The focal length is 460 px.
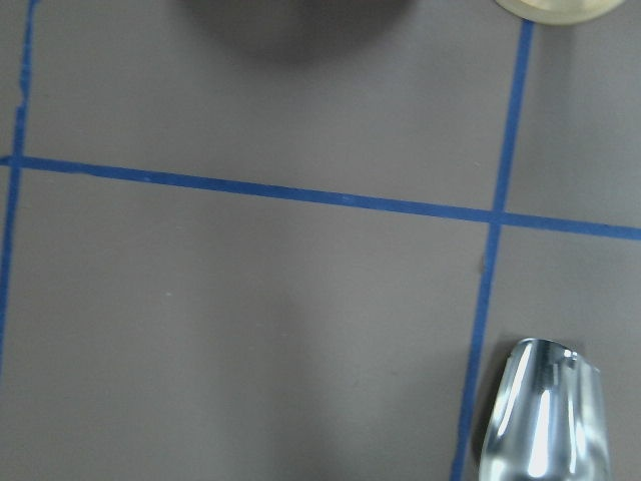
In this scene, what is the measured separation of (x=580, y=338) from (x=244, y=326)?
27.7 centimetres

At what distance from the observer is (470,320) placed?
1.253 ft

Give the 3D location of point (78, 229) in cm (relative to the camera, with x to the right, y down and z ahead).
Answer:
(-20.4, -0.8, 38.8)

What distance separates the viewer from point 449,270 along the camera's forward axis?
0.380 meters

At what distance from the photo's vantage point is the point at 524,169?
14.72 inches

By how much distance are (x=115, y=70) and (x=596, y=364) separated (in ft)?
1.521

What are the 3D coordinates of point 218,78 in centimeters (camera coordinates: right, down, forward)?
(-8.4, -13.0, 37.7)

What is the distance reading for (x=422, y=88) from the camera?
37.2 cm

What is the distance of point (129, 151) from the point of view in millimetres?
383

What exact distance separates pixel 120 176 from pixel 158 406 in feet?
0.643

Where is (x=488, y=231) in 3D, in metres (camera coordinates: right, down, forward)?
(0.136, -0.006, 0.377)

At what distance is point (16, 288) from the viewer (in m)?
0.392

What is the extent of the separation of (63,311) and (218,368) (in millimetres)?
140

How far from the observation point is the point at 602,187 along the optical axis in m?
0.373

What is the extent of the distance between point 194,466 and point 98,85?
1.082 feet

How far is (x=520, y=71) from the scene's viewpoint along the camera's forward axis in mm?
369

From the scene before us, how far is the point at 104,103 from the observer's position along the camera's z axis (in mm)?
381

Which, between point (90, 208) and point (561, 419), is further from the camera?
point (90, 208)

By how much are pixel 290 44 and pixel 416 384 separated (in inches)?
11.69
